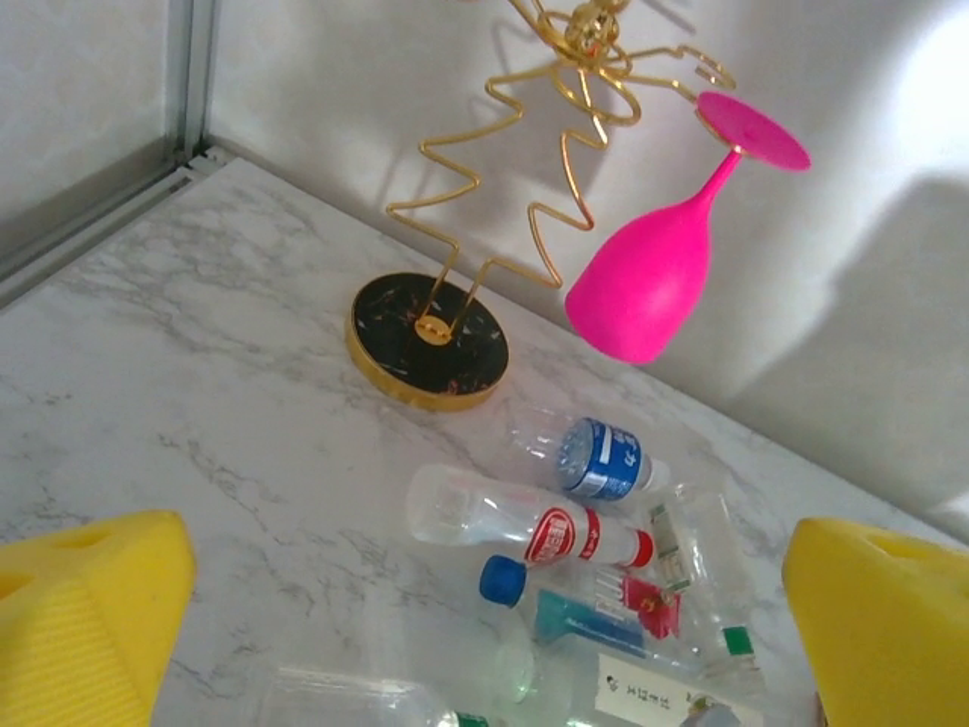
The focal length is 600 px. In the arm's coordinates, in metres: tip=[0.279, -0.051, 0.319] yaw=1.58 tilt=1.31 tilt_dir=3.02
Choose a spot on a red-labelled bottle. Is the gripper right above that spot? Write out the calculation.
Red-labelled bottle: pixel (563, 533)
Going straight down, the gripper lands: below the image
Error right in the image ≈ 0.176 m
Error up in the image ≈ 0.162 m
Image right, in the arm's axes = (cos(yaw), sin(yaw)) = (cos(1.58), sin(1.58)) = (-0.009, 1.000)
Image up, in the arm's axes = (-sin(yaw), cos(yaw)) = (-1.000, -0.009)
Move = error right · image right + error up · image up = 0.176 · (-0.009, 1.000) + 0.162 · (-1.000, -0.009) = (-0.164, 0.175) m
New position = tip + move = (0.279, -0.051) + (-0.164, 0.175) = (0.115, 0.124) m
Length of the move = √((-0.164)² + 0.175²) = 0.240 m
Lined up (within 0.02 m)? 0.240 ≥ 0.02, so no
